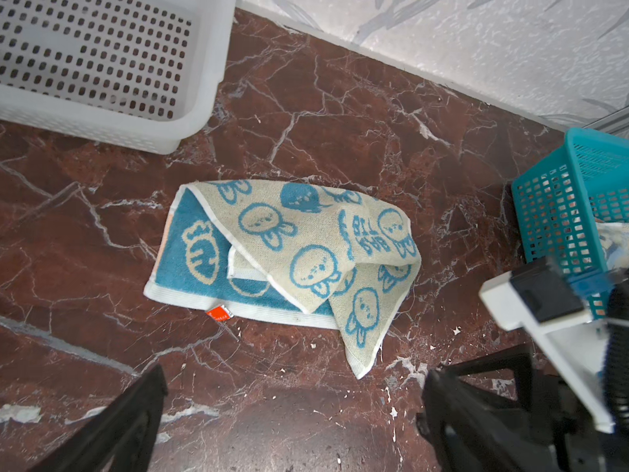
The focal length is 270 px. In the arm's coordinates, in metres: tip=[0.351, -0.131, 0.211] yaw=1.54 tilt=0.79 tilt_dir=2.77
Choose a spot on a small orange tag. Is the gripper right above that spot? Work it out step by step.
Small orange tag: at (219, 314)
Where the gripper would land: (227, 339)
Offset right in the image ≈ -0.011 m
Offset up in the image ≈ 0.024 m
Image right, in the arm's axes = (cos(yaw), sin(yaw)) = (cos(1.54), sin(1.54)) = (0.031, 1.000)
Image up, in the arm's axes = (-sin(yaw), cos(yaw)) = (-1.000, 0.031)
Move = offset right × image right + offset up × image up = -0.011 × (0.031, 1.000) + 0.024 × (-1.000, 0.031) = (-0.024, -0.010) m
Goal = tip + move = (0.351, -0.131) + (-0.024, -0.010) = (0.327, -0.141) m
Distance to move = √((-0.024)² + (-0.010)²) = 0.026 m
Lined up (within 0.02 m)? 0.026 ≥ 0.02, so no
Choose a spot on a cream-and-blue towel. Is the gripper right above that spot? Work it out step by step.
Cream-and-blue towel: at (284, 253)
Where the gripper would land: (227, 339)
Offset right in the image ≈ 0.046 m
Offset up in the image ≈ 0.078 m
Image right, in the arm's axes = (cos(yaw), sin(yaw)) = (cos(1.54), sin(1.54)) = (0.031, 1.000)
Image up, in the arm's axes = (-sin(yaw), cos(yaw)) = (-1.000, 0.031)
Move = offset right × image right + offset up × image up = 0.046 × (0.031, 1.000) + 0.078 × (-1.000, 0.031) = (-0.077, 0.048) m
Goal = tip + move = (0.351, -0.131) + (-0.077, 0.048) = (0.274, -0.083) m
Distance to move = √((-0.077)² + 0.048²) = 0.091 m
Lined up (within 0.02 m)? 0.091 ≥ 0.02, so no
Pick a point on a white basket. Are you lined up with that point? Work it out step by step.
White basket: at (59, 61)
Where the gripper would land: (227, 339)
Offset right in the image ≈ -0.189 m
Offset up in the image ≈ 0.261 m
Image right, in the arm's axes = (cos(yaw), sin(yaw)) = (cos(1.54), sin(1.54)) = (0.031, 1.000)
Image up, in the arm's axes = (-sin(yaw), cos(yaw)) = (-1.000, 0.031)
Move = offset right × image right + offset up × image up = -0.189 × (0.031, 1.000) + 0.261 × (-1.000, 0.031) = (-0.267, -0.181) m
Goal = tip + move = (0.351, -0.131) + (-0.267, -0.181) = (0.084, -0.312) m
Distance to move = √((-0.267)² + (-0.181)²) = 0.323 m
Lined up (within 0.02 m)? 0.323 ≥ 0.02, so no
